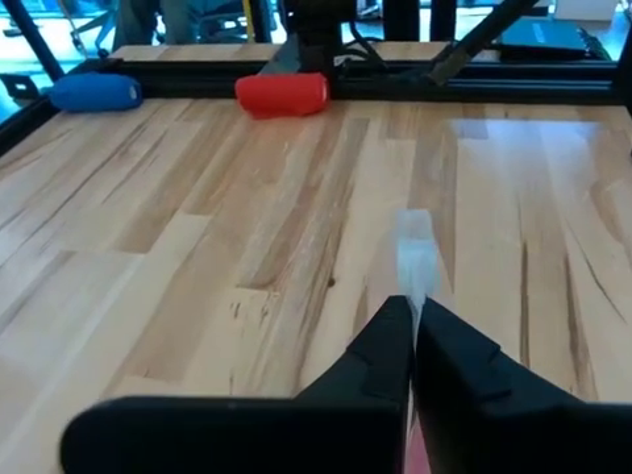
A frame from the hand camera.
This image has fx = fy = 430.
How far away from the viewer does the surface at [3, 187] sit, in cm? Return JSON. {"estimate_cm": 51.2}
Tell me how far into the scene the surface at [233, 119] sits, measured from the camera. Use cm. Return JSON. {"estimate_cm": 55.9}
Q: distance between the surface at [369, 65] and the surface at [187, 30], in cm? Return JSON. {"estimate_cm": 205.5}
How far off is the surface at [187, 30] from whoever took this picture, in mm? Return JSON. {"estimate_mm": 2285}
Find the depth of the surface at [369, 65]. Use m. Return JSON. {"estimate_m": 0.561}
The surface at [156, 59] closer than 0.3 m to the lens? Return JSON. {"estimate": false}
